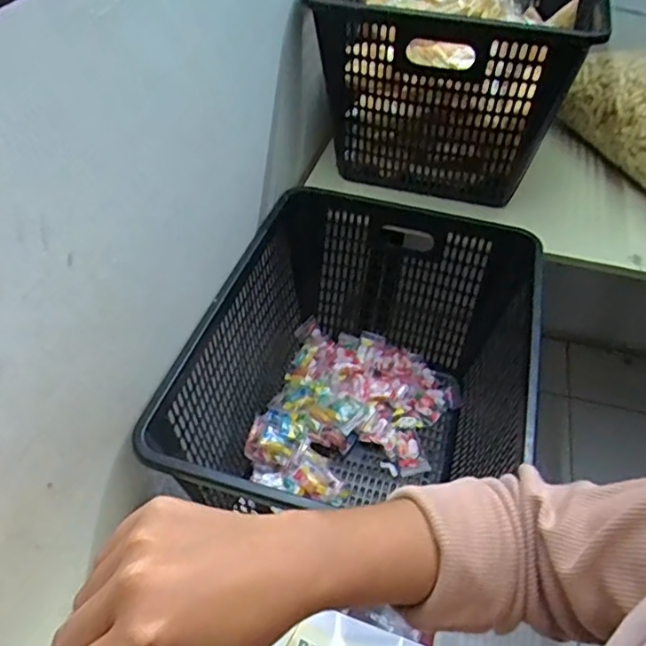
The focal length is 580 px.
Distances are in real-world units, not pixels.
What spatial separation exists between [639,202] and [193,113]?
79.9 centimetres

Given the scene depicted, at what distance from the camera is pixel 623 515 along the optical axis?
28.5cm

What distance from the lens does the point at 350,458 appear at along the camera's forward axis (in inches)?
38.96

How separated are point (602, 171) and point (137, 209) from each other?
0.856 meters

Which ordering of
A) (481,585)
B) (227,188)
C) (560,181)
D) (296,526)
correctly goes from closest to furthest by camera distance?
(296,526) < (481,585) < (227,188) < (560,181)

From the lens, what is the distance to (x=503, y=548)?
0.324 m

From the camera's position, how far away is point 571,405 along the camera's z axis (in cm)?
176.6

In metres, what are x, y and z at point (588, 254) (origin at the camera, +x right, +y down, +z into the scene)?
(0.449, -0.116, 0.986)

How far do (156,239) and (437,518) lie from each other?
17.07 inches

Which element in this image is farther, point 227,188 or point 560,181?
point 560,181

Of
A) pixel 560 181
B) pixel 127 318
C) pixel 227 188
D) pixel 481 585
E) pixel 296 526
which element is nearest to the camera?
pixel 296 526

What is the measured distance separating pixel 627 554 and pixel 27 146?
43.8cm

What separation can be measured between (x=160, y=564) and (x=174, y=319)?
48.7 centimetres

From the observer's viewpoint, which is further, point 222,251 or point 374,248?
point 374,248

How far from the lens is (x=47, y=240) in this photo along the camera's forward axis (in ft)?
1.469

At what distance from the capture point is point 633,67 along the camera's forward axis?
3.516 ft

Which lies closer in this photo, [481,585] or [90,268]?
[481,585]

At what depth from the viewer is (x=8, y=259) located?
0.412m

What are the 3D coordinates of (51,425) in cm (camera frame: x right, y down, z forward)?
(-23.5, 8.9, 50.5)

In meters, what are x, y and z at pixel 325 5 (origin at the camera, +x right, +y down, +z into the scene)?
(0.003, -0.457, 0.840)

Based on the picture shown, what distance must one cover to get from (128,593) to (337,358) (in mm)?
889

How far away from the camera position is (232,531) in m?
0.255

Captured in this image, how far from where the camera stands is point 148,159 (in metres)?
0.576
